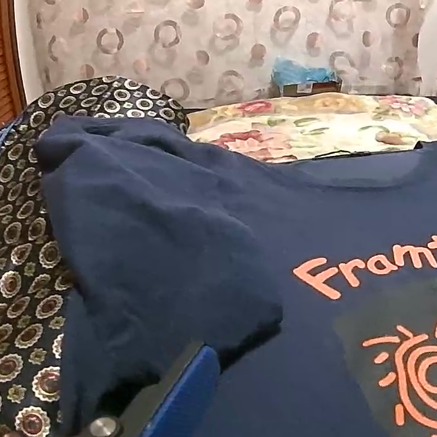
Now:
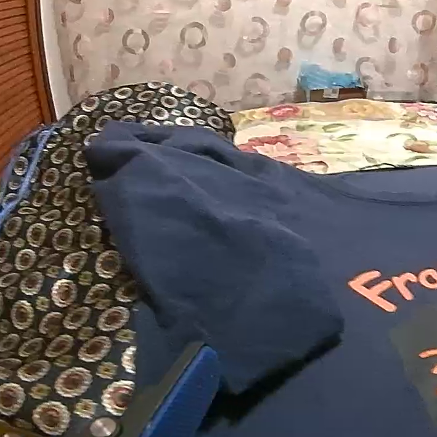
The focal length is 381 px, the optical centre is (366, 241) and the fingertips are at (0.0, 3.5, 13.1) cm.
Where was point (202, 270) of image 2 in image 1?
[137, 258]
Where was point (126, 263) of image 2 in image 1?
[63, 253]
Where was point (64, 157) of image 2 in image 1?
[19, 153]
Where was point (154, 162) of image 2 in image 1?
[97, 153]
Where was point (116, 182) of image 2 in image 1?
[60, 175]
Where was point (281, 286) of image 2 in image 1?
[221, 275]
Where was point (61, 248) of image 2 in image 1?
[11, 241]
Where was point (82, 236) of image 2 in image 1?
[29, 229]
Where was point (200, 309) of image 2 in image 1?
[132, 297]
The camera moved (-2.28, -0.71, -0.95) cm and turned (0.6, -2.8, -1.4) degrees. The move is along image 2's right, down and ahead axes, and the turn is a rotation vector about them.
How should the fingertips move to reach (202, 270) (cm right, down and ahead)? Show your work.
In image 1: (137, 258)
Lens distortion: too large to triangulate
Estimated depth ≈ 17.6 cm
Right of the camera ≈ -8.2 cm
Down from the camera ≈ 1.4 cm
From the fingertips = (right, down, depth) - fingertips = (-8.2, 1.4, 17.6) - (0.0, 3.5, 13.1) = (-8.2, -2.1, 4.5) cm
Between the fingers? no
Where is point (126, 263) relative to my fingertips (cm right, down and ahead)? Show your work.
In image 1: (63, 253)
Lens distortion: too large to triangulate
Estimated depth ≈ 15.2 cm
Right of the camera ≈ -11.3 cm
Down from the camera ≈ 1.1 cm
From the fingertips = (right, down, depth) - fingertips = (-11.3, 1.1, 15.2) - (0.0, 3.5, 13.1) = (-11.3, -2.4, 2.1) cm
Between the fingers? no
